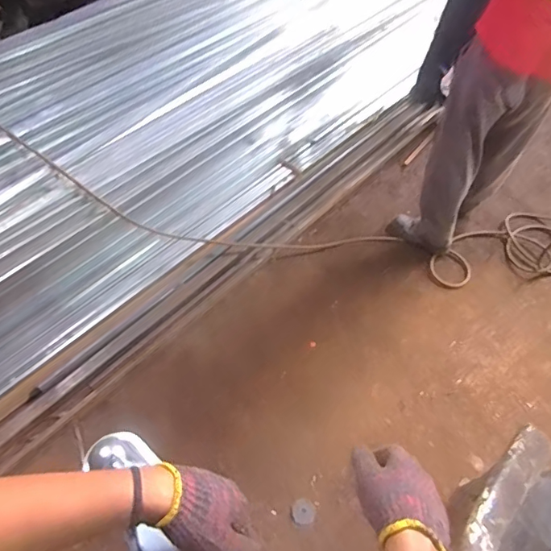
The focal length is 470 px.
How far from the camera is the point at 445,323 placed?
74.71 inches

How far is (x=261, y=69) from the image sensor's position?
209.4 centimetres

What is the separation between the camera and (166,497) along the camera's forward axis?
0.463m

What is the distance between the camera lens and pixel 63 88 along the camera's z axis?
177.3 cm

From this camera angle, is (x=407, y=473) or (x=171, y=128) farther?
(x=171, y=128)

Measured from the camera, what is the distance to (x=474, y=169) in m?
1.837

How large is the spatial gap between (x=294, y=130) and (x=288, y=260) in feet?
2.543

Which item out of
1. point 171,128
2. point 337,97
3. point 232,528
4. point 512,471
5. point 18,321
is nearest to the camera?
point 232,528

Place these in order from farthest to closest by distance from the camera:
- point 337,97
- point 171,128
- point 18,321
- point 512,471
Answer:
1. point 337,97
2. point 171,128
3. point 18,321
4. point 512,471

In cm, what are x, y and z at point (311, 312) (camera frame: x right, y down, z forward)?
(14.3, 15.0, 189.7)

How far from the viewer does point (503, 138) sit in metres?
1.746

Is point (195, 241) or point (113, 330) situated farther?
point (195, 241)

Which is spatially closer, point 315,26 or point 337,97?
point 315,26

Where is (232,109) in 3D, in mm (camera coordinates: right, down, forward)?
(-179, -690, 1967)

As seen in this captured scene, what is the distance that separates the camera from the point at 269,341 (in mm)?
1821

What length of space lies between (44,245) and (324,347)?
1.054 metres

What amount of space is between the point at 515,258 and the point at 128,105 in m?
1.757

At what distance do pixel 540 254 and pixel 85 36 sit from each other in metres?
2.131

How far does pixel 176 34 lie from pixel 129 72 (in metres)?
0.292

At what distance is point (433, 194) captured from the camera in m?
1.984

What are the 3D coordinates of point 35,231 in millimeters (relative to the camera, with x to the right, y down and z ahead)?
(-789, -144, 1555)

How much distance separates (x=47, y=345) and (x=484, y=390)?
62.74 inches

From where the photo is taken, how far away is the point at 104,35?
6.416 ft
